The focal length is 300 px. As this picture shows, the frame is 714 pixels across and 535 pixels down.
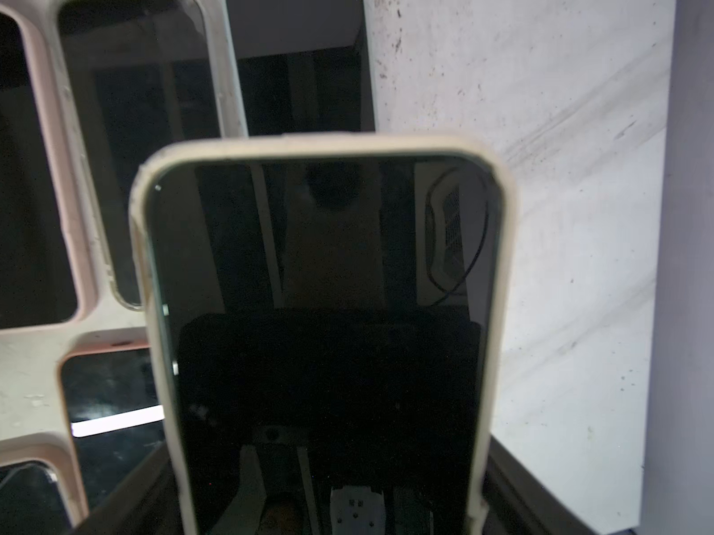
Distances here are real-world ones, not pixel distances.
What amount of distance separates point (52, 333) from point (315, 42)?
219 millimetres

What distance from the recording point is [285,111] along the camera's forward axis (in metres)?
0.164

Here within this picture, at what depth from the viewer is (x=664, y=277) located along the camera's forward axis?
0.789 ft

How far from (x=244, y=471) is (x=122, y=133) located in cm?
16.6

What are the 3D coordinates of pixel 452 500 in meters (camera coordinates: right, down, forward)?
(0.020, 0.046, 0.067)

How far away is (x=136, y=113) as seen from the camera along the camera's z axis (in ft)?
0.481

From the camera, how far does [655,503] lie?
0.282 meters

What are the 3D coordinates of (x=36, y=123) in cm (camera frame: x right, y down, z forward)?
(-16.5, -6.9, 13.6)

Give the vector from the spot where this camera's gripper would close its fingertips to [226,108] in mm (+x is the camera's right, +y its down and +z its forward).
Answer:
(-63, -131, 62)

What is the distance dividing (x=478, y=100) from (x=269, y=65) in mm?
127

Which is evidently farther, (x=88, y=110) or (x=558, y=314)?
(x=558, y=314)

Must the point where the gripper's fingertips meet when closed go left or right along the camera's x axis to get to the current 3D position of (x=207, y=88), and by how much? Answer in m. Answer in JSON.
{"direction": "left", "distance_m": 0.071}

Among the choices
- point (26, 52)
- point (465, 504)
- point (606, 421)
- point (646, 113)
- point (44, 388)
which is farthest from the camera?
point (606, 421)

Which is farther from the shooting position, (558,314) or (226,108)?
(558,314)

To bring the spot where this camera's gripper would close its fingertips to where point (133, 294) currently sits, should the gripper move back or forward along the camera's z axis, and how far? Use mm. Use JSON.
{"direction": "forward", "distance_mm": 66}

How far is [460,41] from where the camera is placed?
18.4 centimetres

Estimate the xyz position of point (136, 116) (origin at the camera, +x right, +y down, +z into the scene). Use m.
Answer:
(-0.117, -0.075, 0.147)

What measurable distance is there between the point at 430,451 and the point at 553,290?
194mm

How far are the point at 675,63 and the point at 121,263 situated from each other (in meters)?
0.362

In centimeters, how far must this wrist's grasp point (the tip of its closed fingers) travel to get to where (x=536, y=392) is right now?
20.6

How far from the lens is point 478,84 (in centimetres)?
19.1

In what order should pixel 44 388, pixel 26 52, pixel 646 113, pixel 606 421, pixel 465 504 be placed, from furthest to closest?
pixel 606 421
pixel 646 113
pixel 44 388
pixel 26 52
pixel 465 504

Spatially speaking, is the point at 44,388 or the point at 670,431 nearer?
the point at 44,388

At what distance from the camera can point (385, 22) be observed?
17.3cm

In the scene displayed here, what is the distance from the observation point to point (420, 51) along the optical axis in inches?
7.10

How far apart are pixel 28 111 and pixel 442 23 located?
0.750ft

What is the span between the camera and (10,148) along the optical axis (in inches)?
5.34
